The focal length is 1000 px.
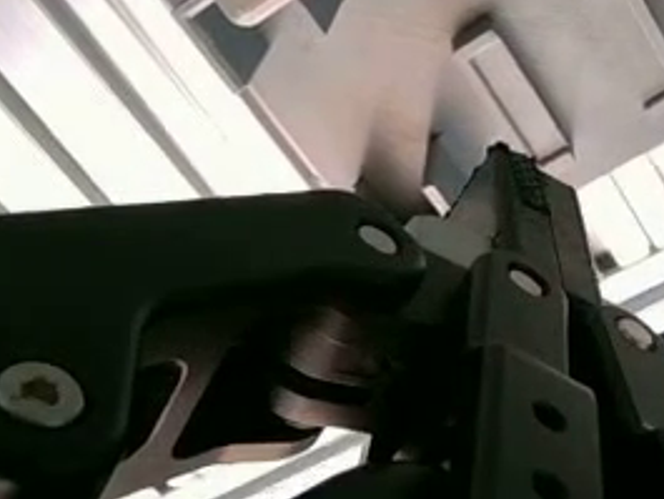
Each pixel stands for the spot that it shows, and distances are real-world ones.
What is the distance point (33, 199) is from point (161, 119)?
0.067 m

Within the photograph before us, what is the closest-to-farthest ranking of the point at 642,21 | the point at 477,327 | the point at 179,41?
1. the point at 477,327
2. the point at 642,21
3. the point at 179,41

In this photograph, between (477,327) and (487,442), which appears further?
(477,327)

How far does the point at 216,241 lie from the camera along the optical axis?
0.105 m

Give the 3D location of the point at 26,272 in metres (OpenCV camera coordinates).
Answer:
(-0.027, 0.002, 0.093)

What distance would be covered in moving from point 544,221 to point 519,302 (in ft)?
0.084

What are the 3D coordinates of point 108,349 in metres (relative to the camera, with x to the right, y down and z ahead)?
(-0.019, 0.009, 0.088)

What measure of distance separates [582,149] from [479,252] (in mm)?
248

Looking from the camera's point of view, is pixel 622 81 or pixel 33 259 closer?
pixel 33 259

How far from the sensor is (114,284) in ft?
0.311

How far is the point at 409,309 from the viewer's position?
11.5 centimetres

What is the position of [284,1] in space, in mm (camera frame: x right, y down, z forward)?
(-10, -52, 213)

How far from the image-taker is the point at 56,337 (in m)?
0.087

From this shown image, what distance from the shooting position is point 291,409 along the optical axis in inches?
4.66

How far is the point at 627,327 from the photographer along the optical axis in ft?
0.396

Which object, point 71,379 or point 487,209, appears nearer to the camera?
point 71,379

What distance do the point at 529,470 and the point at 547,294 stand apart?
0.125 ft

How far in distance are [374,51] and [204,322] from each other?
26.8 centimetres

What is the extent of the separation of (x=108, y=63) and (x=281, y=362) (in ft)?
0.947

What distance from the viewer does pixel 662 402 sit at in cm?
10.8

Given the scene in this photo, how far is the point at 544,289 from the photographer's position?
4.75 inches

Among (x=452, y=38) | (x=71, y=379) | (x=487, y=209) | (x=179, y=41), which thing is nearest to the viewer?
(x=71, y=379)

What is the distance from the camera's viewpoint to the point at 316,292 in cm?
10.8
